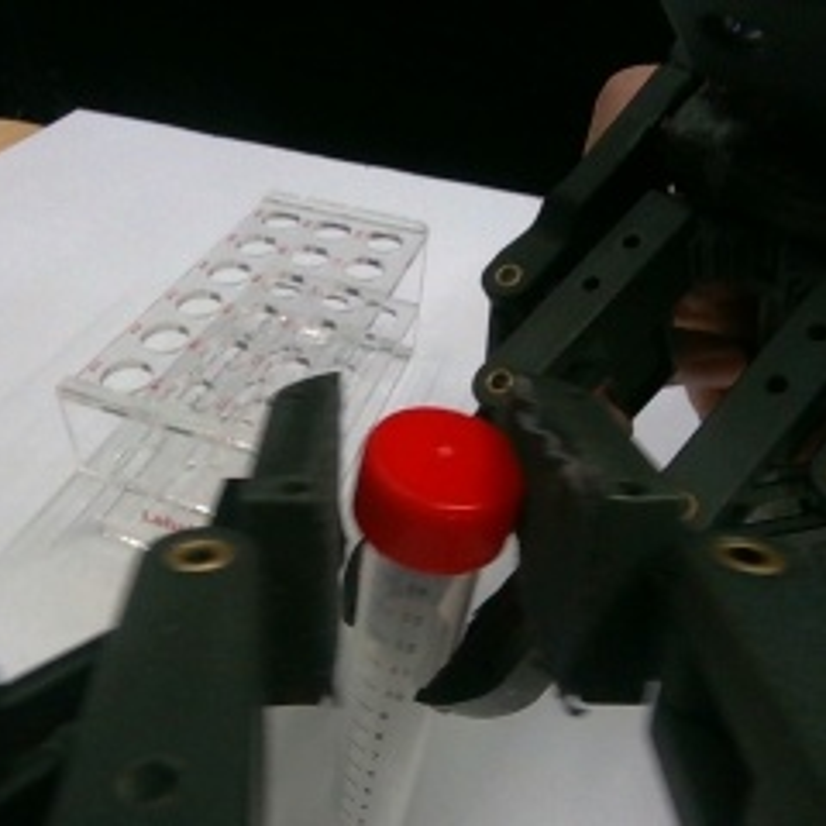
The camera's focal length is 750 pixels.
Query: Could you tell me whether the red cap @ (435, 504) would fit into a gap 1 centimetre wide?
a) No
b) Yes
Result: a
